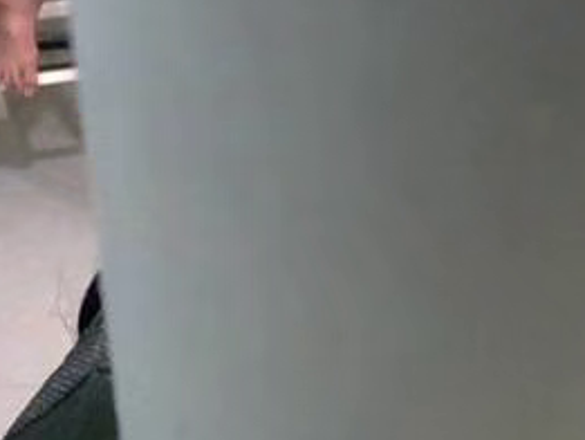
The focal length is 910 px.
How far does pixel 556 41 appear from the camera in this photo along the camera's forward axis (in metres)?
0.042

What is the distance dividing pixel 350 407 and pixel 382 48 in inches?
0.84

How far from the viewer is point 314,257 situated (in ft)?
0.163

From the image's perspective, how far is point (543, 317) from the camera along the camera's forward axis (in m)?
0.049

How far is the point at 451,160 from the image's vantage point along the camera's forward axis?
46mm

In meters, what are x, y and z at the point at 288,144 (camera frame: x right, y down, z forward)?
(0.000, -0.004, 0.047)

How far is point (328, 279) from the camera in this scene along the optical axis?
50 mm

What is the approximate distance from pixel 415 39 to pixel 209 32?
1.1 cm

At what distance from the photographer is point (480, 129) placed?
0.146 ft

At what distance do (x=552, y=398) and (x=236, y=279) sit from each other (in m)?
0.019

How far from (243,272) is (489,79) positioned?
1.8cm

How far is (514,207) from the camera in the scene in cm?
4.6

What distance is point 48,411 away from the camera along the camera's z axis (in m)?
0.078

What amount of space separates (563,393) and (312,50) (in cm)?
2.3

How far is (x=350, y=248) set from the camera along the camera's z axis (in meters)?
0.049

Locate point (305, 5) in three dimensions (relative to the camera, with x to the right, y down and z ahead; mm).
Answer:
(1, -10, 44)

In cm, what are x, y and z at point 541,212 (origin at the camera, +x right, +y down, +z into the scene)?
(1.3, 0.0, 4.6)
